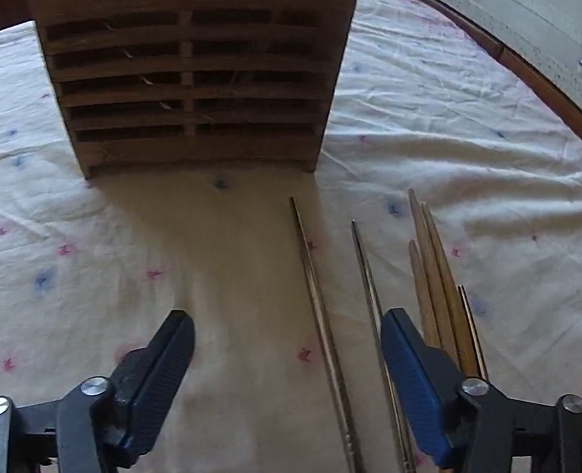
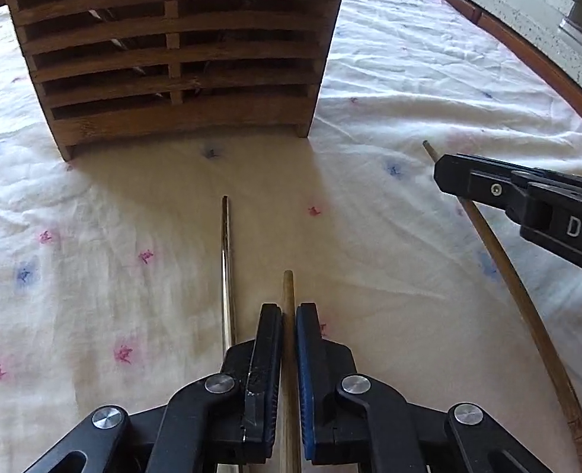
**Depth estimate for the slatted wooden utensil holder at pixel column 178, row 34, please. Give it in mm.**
132

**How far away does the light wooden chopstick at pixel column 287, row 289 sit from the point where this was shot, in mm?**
142

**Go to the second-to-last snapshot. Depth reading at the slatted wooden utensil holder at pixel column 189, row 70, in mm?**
150

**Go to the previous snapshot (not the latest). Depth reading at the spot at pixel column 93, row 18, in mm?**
119

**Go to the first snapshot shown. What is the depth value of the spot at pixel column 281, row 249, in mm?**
178

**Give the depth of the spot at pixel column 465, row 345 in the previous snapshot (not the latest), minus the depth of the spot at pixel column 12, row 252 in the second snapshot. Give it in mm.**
23

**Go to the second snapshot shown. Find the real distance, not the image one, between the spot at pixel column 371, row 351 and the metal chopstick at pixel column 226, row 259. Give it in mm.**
69

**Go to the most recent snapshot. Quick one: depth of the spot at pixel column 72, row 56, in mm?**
125

